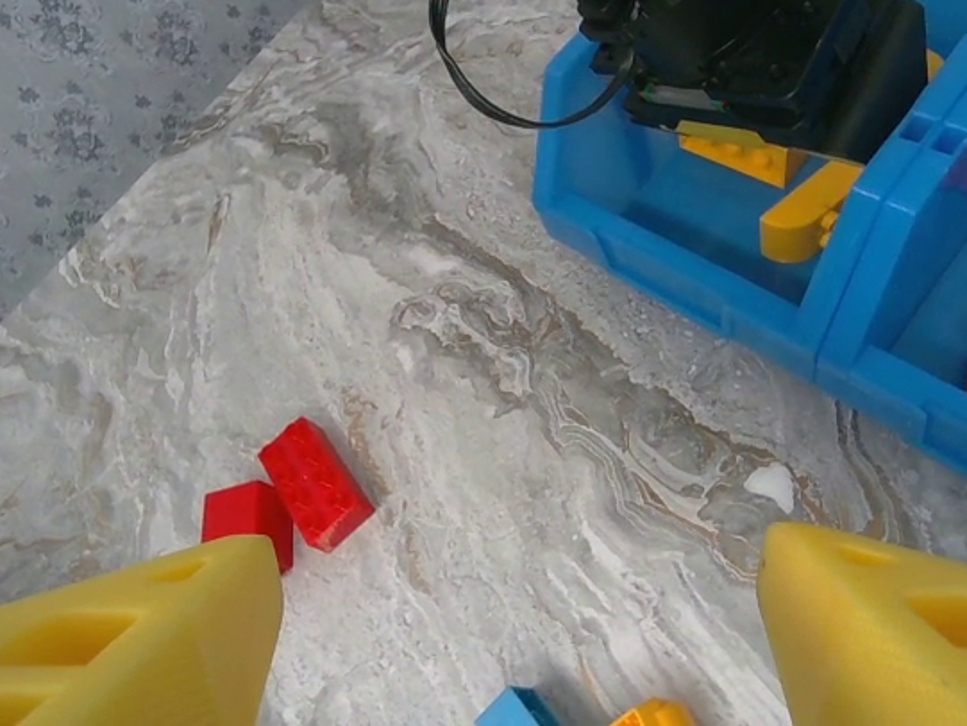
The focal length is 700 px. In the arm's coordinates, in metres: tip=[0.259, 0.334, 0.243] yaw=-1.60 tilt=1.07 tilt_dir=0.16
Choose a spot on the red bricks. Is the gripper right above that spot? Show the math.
Red bricks: pixel (315, 485)
Where the gripper would land: (700, 693)
Offset right in the image ≈ -0.172 m
Offset up in the image ≈ 0.095 m
Image right, in the arm's axes = (cos(yaw), sin(yaw)) = (cos(-1.60), sin(-1.60)) = (-0.029, -1.000)
Image up, in the arm's axes = (-sin(yaw), cos(yaw)) = (1.000, -0.029)
Move = offset right * image right + offset up * image up = -0.172 * (-0.029, -1.000) + 0.095 * (1.000, -0.029) = (0.100, 0.169) m
Goal = tip + move = (0.259, 0.334) + (0.100, 0.169) = (0.359, 0.503) m
Distance to move = sqrt(0.100^2 + 0.169^2) = 0.196 m
Lined up (within 0.02 m)? 0.196 >= 0.02, so no
